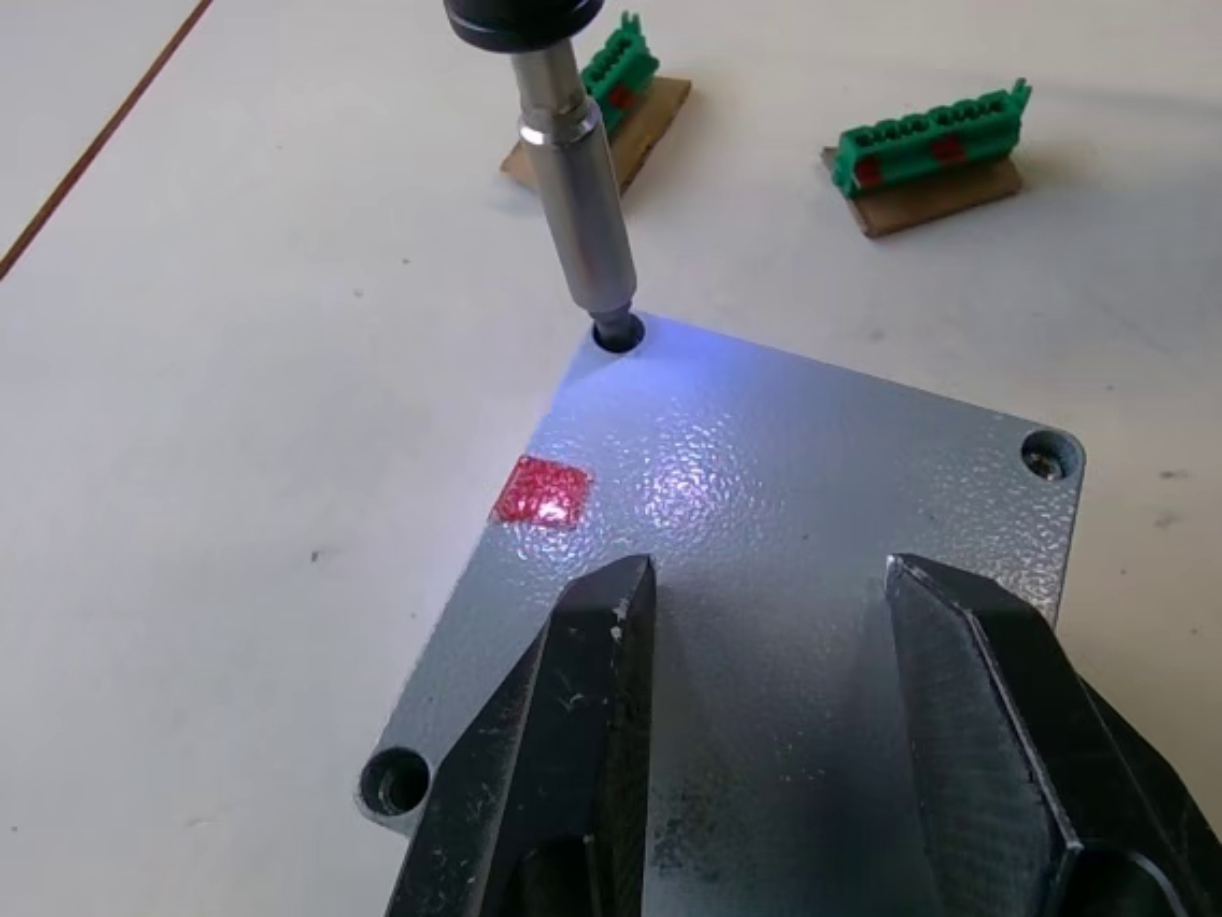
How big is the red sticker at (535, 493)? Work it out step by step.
True size ≈ 1.1 cm
Endpoints: (505, 486), (584, 506)
Apparent size = √((584 − 505)² + (506 − 486)²) = 81 px
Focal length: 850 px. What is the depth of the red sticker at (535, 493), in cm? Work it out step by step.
Depth = focal length × true size / apparent size = 850 × 1.1 / 81 = 11.5 cm
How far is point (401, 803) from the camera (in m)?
0.096
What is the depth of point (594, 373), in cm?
11.8
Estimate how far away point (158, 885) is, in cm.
14.0
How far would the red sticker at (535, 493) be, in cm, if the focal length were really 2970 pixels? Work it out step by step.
Depth = focal length × true size / apparent size = 2970 × 1.1 / 81 = 40.3 cm
